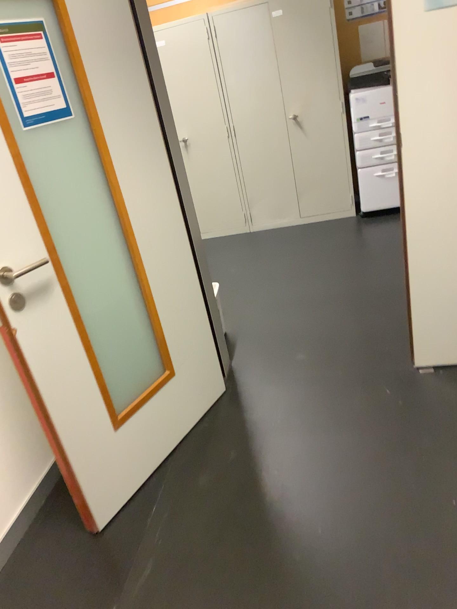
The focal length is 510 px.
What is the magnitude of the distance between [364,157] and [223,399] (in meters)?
2.81

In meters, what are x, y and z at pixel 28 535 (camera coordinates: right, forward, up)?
(-0.75, 1.91, -0.90)

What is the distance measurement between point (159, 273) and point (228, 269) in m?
2.04

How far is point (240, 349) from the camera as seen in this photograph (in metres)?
2.86

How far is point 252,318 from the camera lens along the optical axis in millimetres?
3188

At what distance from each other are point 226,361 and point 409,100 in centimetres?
154

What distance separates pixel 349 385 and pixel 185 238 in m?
1.01

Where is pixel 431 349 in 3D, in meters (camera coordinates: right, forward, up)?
(0.90, 2.24, -0.23)

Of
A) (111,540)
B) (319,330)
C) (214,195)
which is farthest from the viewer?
(214,195)

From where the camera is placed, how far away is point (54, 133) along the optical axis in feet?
5.31

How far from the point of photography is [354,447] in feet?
6.46

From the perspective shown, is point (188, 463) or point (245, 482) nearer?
point (245, 482)

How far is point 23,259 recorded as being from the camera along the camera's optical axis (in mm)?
1515

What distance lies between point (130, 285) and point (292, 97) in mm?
3032

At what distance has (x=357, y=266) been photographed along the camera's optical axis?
3.59m

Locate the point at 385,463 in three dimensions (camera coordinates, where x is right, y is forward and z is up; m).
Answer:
(0.58, 1.86, -0.61)

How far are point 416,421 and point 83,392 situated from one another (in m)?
1.30

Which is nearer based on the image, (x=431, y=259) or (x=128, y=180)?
(x=128, y=180)

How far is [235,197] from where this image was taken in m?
4.78

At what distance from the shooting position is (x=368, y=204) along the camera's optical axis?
4.48 m

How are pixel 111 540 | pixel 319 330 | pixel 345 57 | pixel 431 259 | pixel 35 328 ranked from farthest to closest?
pixel 345 57
pixel 319 330
pixel 431 259
pixel 111 540
pixel 35 328

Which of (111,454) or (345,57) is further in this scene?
(345,57)

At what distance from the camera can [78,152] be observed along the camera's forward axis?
1709mm
